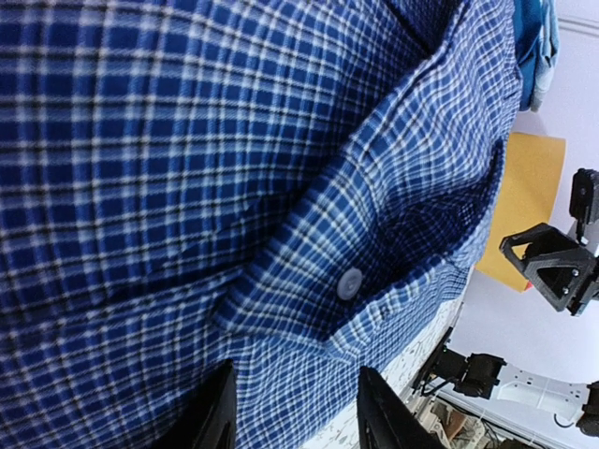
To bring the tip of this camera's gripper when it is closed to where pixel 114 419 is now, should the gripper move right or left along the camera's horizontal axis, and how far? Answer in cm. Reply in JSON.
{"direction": "left", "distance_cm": 4.5}

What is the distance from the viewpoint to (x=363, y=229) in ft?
0.317

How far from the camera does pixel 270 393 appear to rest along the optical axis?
0.111 metres

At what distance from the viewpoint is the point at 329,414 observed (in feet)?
0.479

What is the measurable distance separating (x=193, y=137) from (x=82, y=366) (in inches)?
2.05

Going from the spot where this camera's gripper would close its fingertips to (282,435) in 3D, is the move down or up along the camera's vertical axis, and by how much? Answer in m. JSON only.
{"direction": "down", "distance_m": 0.043}

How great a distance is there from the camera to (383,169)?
0.086 meters

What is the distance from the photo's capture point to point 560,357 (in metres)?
0.564

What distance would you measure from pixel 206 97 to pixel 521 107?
2.099ft

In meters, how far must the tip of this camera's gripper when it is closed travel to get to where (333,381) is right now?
0.062

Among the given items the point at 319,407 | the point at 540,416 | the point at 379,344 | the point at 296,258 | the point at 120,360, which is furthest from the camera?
the point at 540,416

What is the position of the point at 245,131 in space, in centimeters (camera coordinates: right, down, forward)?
(-1.1, -2.0, 6.9)

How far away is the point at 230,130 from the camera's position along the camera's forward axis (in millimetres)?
65

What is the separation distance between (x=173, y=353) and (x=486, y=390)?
62.8cm

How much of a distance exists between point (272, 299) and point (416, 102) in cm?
6.7

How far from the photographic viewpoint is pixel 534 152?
441mm

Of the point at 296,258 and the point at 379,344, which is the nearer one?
the point at 296,258

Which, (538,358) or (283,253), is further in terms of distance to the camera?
(538,358)

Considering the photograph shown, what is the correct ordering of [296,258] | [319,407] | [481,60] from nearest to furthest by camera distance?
[296,258], [481,60], [319,407]

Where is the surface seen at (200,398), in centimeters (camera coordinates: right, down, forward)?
(-2.5, 4.6, 7.2)

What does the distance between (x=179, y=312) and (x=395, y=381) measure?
354 mm

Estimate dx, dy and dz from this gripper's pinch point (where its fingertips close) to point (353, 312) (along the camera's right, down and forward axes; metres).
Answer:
(0.017, -0.023, 0.003)

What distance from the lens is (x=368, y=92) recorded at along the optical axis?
0.097 meters

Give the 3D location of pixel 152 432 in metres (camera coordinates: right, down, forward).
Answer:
(-0.041, 0.061, 0.071)

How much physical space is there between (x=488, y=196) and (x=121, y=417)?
150mm

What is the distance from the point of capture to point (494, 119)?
11.9 centimetres

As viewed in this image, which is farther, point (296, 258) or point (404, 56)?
point (404, 56)
